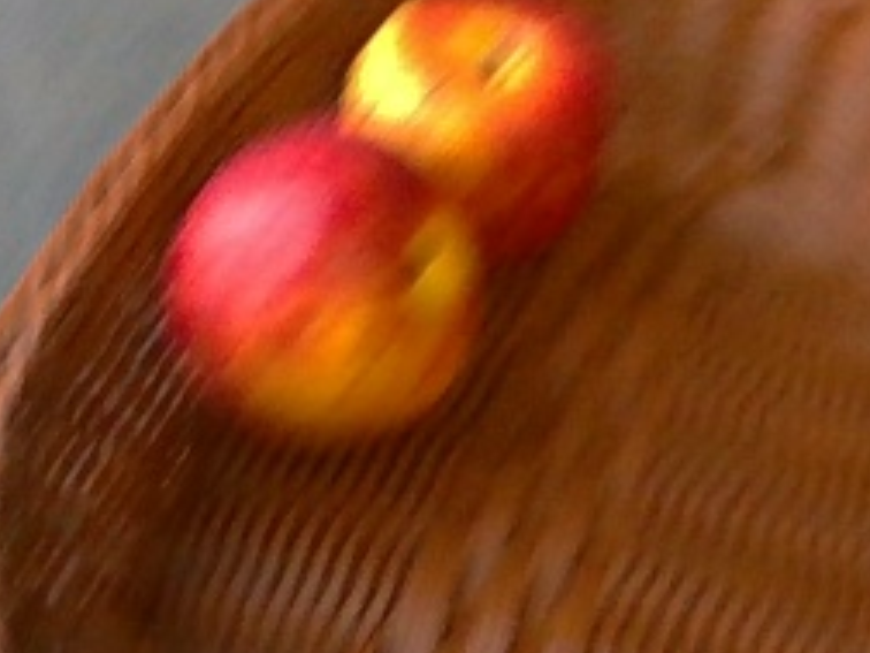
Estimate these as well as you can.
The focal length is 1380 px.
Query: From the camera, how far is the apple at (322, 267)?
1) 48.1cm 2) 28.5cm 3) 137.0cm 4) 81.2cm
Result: 2
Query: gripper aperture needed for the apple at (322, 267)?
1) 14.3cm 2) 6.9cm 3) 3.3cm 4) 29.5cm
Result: 2
